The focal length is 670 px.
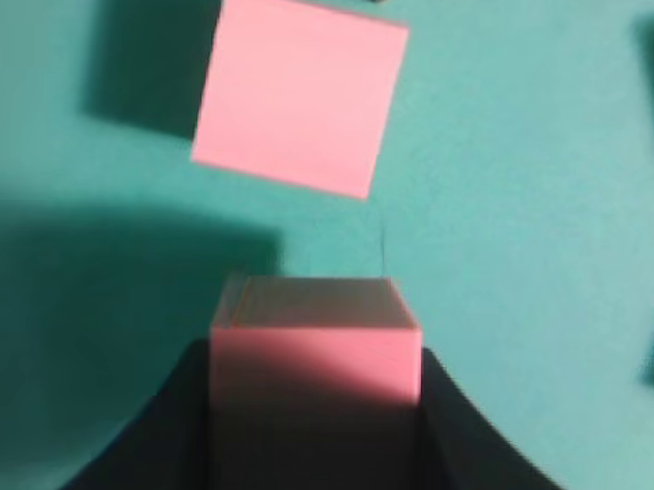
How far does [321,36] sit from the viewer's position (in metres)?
0.110

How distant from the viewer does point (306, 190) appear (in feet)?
0.476

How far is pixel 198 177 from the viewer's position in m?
0.142

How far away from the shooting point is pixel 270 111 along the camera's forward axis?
0.112 metres

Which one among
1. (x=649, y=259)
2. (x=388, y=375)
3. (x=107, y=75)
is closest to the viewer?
(x=388, y=375)

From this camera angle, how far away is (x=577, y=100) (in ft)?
0.481

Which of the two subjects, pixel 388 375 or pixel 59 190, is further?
pixel 59 190

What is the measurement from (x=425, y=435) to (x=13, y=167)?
0.099 meters

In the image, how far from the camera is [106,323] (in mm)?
148

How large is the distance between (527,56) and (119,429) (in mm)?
121

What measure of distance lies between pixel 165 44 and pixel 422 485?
9.6 cm

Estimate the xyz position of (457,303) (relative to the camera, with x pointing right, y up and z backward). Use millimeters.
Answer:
(29, -13, -155)

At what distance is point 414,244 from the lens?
151 millimetres

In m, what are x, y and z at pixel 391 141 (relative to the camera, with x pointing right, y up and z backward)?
(0.014, 0.023, -0.145)

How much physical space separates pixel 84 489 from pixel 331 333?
0.037 metres

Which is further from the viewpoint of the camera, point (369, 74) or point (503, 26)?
point (503, 26)

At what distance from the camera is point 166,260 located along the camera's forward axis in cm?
14.6

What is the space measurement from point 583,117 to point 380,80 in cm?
5.9

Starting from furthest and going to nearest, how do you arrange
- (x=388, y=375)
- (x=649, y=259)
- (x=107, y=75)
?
(x=649, y=259), (x=107, y=75), (x=388, y=375)

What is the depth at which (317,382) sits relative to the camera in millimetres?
97

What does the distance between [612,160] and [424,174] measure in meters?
0.042

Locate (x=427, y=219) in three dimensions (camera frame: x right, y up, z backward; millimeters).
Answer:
(22, 6, -150)

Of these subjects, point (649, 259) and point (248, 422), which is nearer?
point (248, 422)
